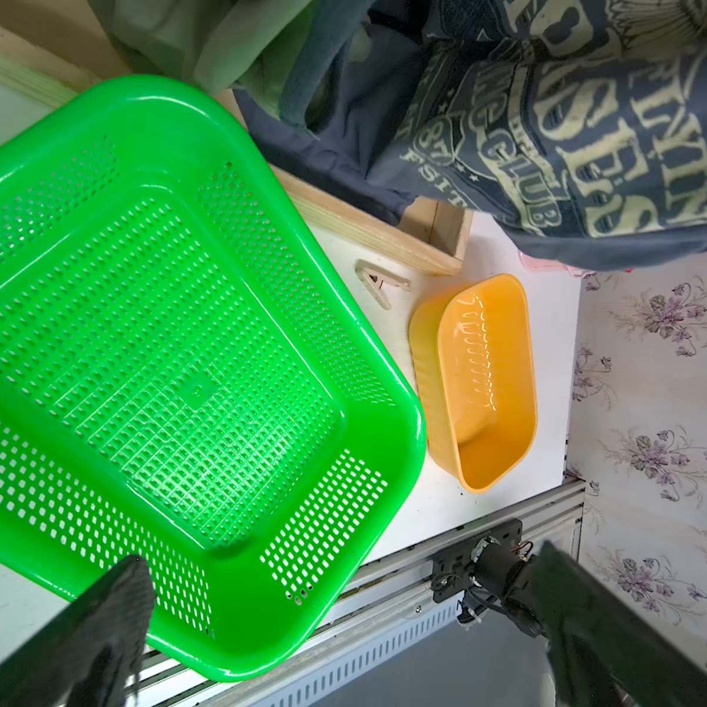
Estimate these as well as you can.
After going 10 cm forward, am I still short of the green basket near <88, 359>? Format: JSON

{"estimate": true}

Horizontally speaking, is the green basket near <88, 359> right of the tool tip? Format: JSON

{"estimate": false}

